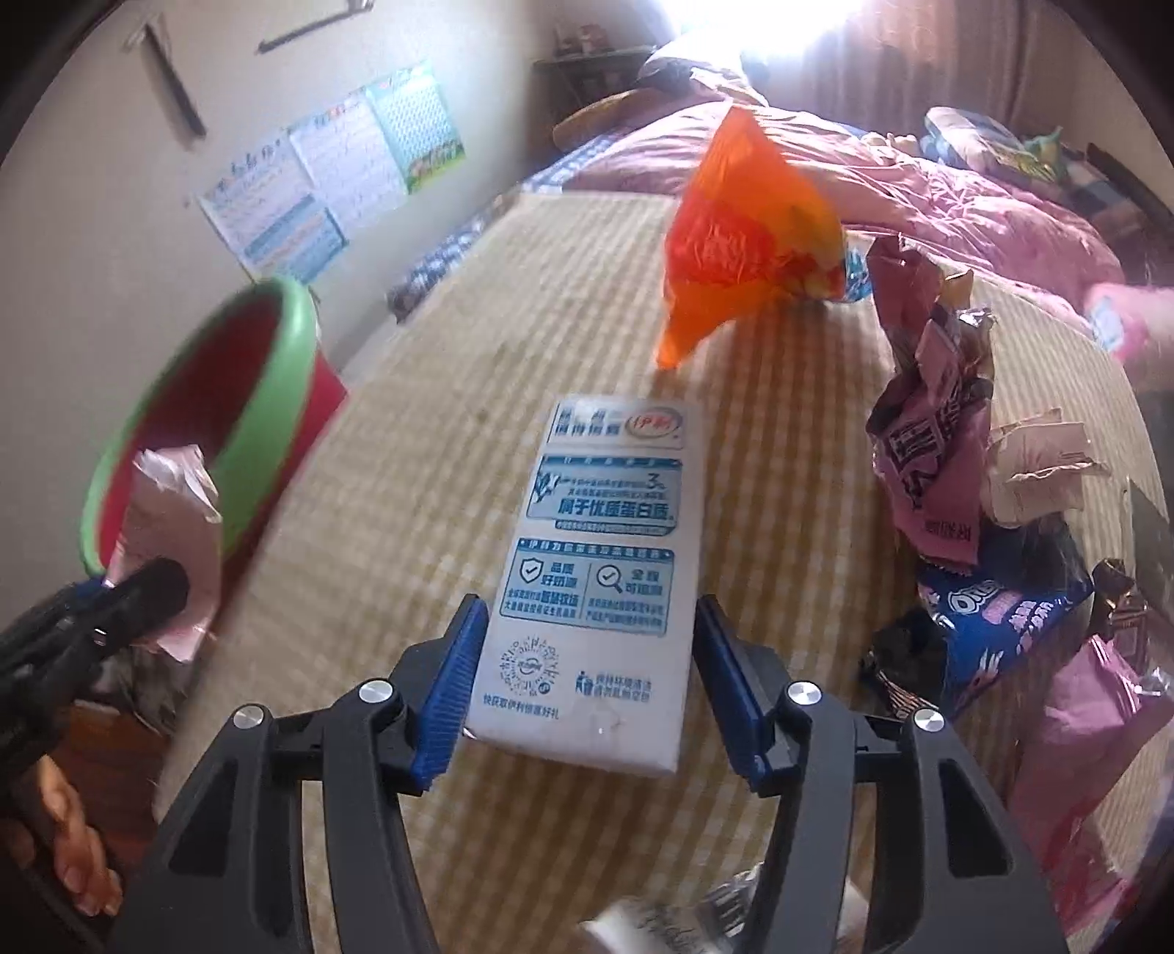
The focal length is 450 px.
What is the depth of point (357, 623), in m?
0.158
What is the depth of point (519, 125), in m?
1.818
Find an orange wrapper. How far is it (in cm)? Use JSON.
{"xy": [752, 240], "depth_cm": 14.4}
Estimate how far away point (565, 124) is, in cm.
131.8
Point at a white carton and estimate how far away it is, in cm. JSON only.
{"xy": [588, 641], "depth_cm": 10.1}
